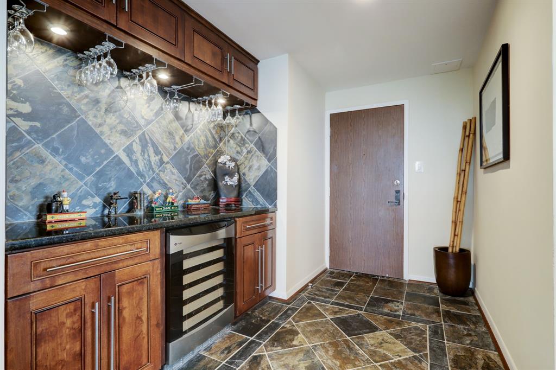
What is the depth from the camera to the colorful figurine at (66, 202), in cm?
163.9
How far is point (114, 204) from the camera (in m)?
1.970
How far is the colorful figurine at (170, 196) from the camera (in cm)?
229.7
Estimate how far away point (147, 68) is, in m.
1.987
